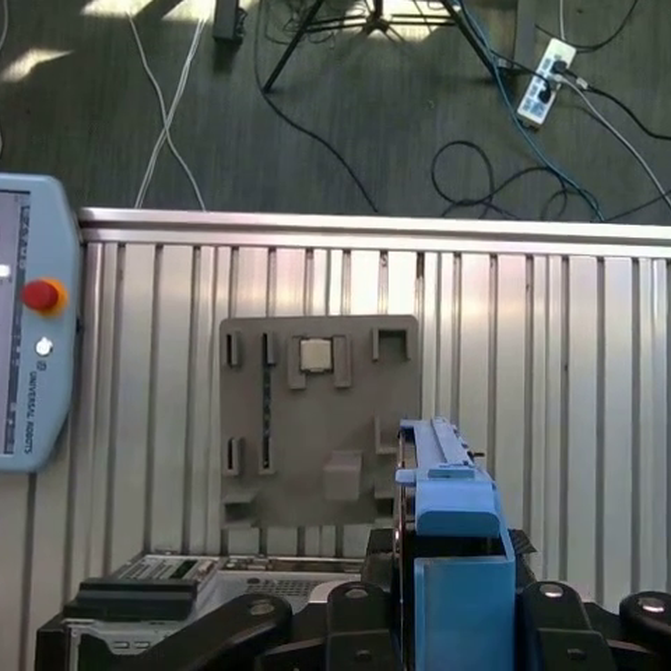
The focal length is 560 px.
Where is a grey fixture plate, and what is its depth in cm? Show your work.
Location: (322, 418)
Edges: (318, 316), (318, 524)
Apparent span = 524 − 316 = 208 px
Real span ≈ 21.6 cm
Distance from the camera = focal length × real span ÷ apparent span = 560 × 21.6 ÷ 208 = 58.2 cm
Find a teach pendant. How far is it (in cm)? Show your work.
Location: (4, 336)
Edges: (23, 175), (23, 471)
Apparent span = 471 − 175 = 296 px
Real span ≈ 29.5 cm
Distance from the camera = focal length × real span ÷ apparent span = 560 × 29.5 ÷ 296 = 55.8 cm
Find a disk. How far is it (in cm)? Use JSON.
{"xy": [445, 524], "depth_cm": 12.6}
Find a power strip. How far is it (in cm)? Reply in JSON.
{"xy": [547, 70], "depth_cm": 147.3}
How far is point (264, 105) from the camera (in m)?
1.454
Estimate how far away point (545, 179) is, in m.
1.483
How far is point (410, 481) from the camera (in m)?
0.149
